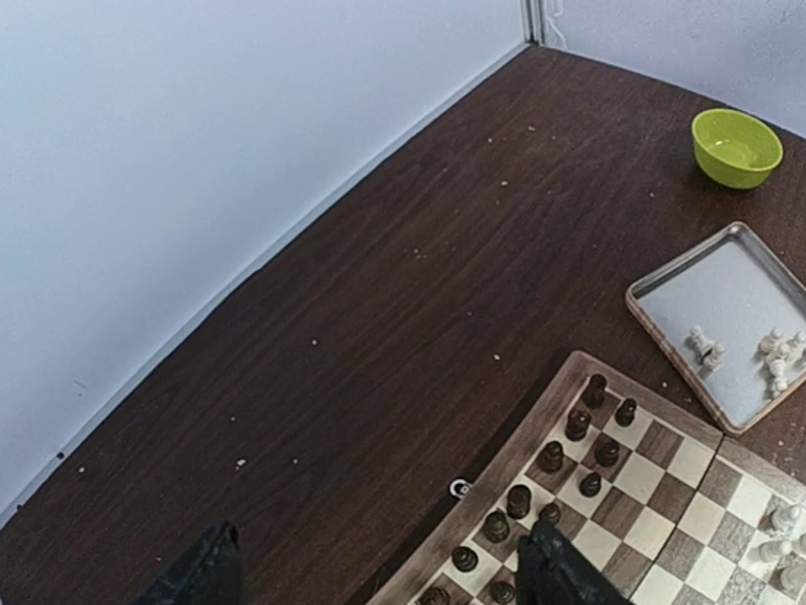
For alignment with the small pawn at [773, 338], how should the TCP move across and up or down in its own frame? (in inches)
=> Right 13.7 inches; down 3.4 inches
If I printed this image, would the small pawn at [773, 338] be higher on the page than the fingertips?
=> Yes
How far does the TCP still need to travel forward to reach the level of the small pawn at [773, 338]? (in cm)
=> Approx. 23.1 centimetres
